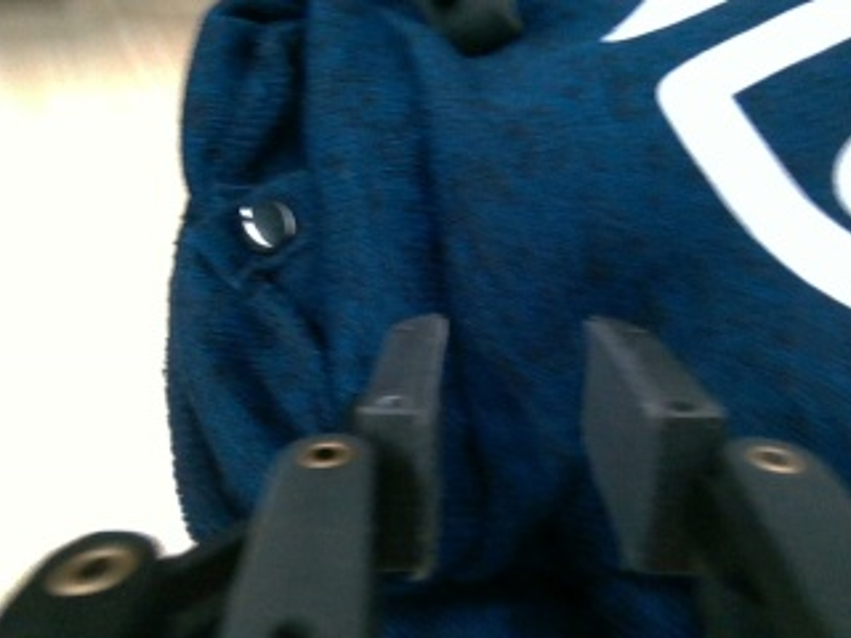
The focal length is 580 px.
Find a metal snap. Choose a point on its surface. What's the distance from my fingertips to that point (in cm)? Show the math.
Where the fingertips would meet: at (502, 352), depth ≈ 11.2 cm
Metal snap: at (267, 224), depth ≈ 14.5 cm
Forward = object depth - fingertip depth = 14.5 - 11.2 = 3.3 cm
Right of the fingertips ≈ -5.6 cm
Down from the fingertips ≈ -3.0 cm
Distance = sqrt(forward^2 + right^2 + down^2) = sqrt(3.3^2 + (-5.6)^2 + (-3.0)^2) = 7.2 cm
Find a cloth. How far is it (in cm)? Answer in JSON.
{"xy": [533, 171], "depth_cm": 14.7}
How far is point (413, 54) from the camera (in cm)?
16.7
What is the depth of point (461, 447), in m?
0.107
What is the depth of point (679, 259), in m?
0.134
